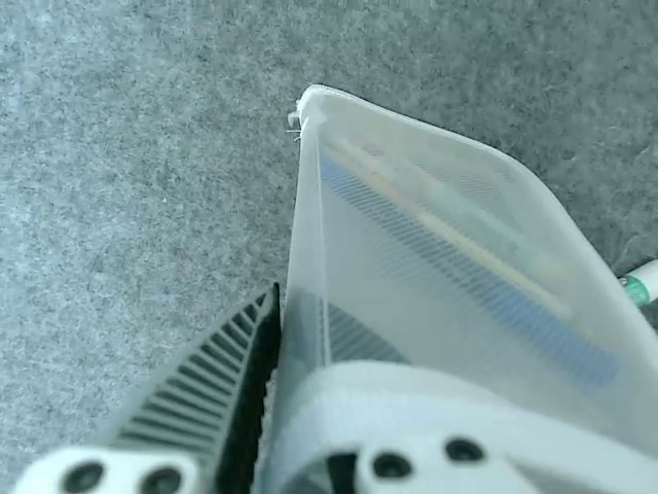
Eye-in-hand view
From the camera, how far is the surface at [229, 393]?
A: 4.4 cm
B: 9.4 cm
B: 9.4 cm
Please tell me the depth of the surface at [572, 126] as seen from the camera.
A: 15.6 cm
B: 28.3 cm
B: 28.3 cm
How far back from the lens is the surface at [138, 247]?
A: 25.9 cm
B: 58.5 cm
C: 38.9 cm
A: 25.9 cm
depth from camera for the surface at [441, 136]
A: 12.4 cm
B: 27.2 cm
B: 27.2 cm
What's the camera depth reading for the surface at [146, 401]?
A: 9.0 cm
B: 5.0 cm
A: 9.0 cm
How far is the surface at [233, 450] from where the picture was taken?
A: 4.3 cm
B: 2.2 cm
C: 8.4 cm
C: 8.4 cm
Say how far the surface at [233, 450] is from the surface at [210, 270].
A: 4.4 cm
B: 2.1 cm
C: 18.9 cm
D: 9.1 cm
C: 18.9 cm
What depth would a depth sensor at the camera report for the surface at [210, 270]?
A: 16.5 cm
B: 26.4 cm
B: 26.4 cm
